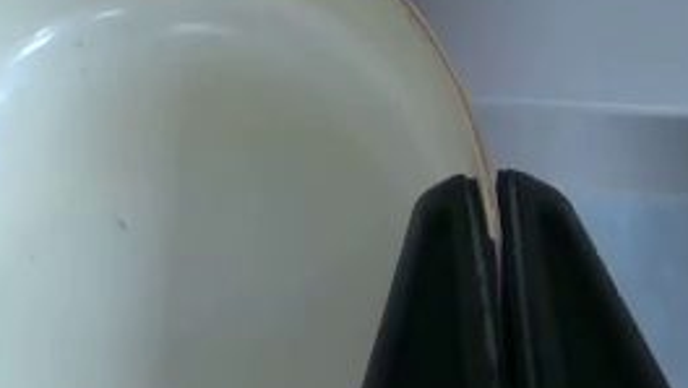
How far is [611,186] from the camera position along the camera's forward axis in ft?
2.602

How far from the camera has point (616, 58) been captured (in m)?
0.498

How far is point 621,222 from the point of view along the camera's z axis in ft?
2.953

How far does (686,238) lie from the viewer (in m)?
0.877

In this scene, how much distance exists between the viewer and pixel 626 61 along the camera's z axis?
49.6 cm

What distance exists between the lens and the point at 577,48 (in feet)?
1.659

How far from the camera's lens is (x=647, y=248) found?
0.887m
